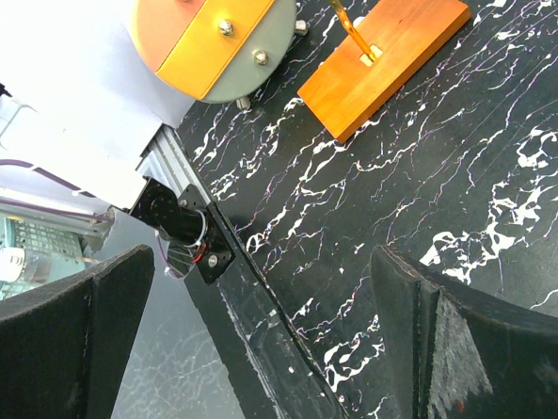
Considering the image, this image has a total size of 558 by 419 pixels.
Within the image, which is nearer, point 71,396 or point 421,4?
point 71,396

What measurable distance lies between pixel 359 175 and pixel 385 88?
11.2 cm

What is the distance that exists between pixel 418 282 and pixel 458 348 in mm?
24

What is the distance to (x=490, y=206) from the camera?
364mm

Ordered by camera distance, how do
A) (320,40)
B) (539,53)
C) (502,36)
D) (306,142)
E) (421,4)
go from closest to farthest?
(539,53) → (502,36) → (421,4) → (306,142) → (320,40)

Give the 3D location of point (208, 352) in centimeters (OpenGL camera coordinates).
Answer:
(-10.5, -21.4, -55.2)

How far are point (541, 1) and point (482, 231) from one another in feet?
0.835

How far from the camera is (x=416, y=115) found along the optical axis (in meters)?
0.442

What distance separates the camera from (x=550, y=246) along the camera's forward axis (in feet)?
1.064

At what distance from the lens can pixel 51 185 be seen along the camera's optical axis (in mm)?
786

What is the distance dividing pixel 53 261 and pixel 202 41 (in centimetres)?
55.6

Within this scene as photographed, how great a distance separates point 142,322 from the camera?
2.238 ft

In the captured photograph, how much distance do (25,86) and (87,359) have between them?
72.6cm

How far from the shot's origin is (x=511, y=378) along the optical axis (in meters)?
0.063

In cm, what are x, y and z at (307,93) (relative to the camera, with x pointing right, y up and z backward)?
(4.1, 16.8, -53.7)

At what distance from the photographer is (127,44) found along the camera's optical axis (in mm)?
681

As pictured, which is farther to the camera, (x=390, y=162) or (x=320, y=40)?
(x=320, y=40)

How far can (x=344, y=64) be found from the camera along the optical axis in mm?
508

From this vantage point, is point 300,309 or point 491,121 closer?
point 491,121

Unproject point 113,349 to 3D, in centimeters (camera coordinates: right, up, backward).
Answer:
(-5.0, -4.2, -11.1)

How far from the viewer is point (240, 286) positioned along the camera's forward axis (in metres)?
0.550

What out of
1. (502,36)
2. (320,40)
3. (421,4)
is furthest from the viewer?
(320,40)

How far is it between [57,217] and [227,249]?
18.38 inches
